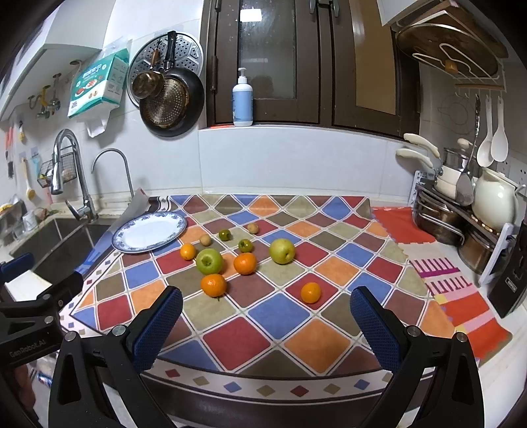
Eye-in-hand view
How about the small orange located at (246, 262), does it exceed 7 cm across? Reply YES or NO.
NO.
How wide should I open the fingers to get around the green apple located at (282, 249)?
4.7 cm.
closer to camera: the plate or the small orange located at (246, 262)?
The small orange.
